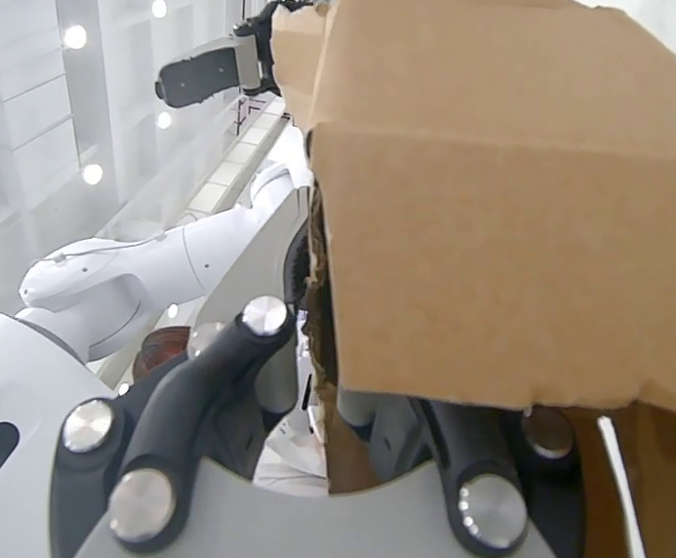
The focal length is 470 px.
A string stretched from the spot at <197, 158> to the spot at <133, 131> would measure 1.306 m.
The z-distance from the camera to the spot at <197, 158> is 6.250 m.
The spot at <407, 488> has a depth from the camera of 0.067 m.
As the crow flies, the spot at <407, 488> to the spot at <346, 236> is 0.035 m.
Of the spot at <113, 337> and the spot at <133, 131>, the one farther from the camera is the spot at <133, 131>.
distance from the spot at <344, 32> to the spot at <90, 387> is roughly 0.431 m
